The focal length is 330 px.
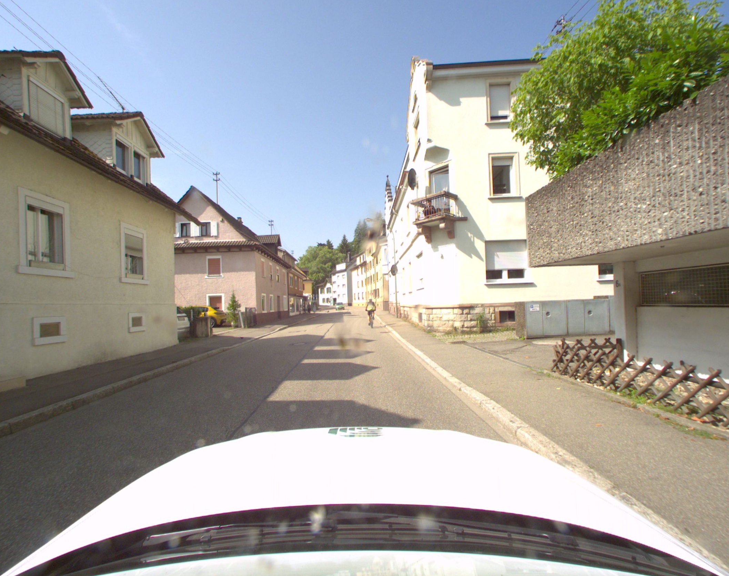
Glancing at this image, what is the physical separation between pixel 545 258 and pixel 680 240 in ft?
6.56

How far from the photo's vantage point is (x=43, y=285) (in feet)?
24.0

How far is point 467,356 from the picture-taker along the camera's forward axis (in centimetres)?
851

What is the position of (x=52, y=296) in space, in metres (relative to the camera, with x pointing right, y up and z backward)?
(-7.32, -0.21, -7.51)

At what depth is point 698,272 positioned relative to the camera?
17.2 ft

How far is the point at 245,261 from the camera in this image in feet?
77.0

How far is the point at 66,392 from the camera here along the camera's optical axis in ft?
19.3

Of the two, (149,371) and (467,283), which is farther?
(467,283)

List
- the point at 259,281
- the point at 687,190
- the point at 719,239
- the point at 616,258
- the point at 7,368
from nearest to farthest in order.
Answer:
the point at 687,190 → the point at 719,239 → the point at 616,258 → the point at 7,368 → the point at 259,281

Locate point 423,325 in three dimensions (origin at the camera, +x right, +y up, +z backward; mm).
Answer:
(2779, -1768, -16029)

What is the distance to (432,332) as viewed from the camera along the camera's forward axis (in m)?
14.6

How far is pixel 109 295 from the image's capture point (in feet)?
30.7

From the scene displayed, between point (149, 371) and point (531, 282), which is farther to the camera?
point (531, 282)

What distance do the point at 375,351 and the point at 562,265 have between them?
5.60m

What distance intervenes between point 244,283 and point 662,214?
22.9m

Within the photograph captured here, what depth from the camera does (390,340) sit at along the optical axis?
13.2 meters

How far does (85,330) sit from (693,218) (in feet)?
38.6

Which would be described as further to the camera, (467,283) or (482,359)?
(467,283)

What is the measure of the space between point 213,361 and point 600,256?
384 inches

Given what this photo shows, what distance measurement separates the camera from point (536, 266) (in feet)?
20.9

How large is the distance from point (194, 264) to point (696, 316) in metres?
24.6

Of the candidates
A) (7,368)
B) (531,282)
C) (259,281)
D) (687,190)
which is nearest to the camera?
(687,190)

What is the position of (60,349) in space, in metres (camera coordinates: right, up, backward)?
(-7.26, -1.45, -7.61)
